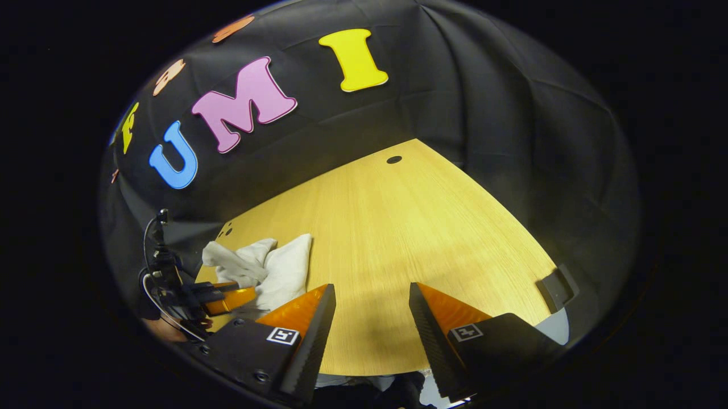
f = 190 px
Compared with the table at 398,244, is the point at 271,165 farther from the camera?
Yes.
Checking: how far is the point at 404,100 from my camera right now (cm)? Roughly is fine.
54
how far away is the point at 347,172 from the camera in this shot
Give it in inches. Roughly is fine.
26
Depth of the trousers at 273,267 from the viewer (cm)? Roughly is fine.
37
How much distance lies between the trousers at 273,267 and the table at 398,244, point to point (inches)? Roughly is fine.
11
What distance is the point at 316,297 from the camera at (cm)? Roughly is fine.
13
